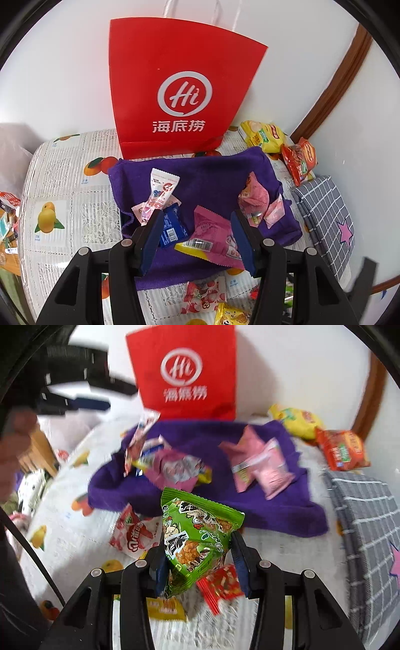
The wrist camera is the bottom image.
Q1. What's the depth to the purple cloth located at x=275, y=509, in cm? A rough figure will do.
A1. 17 centimeters

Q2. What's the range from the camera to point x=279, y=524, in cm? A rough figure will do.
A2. 18 centimeters

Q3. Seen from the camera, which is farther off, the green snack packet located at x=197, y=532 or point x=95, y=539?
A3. Point x=95, y=539

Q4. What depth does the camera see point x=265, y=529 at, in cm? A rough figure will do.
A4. 19 centimeters

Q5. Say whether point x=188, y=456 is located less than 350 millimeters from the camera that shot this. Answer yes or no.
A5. Yes

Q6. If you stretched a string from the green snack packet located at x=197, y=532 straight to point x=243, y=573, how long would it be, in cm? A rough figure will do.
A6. 4 centimeters

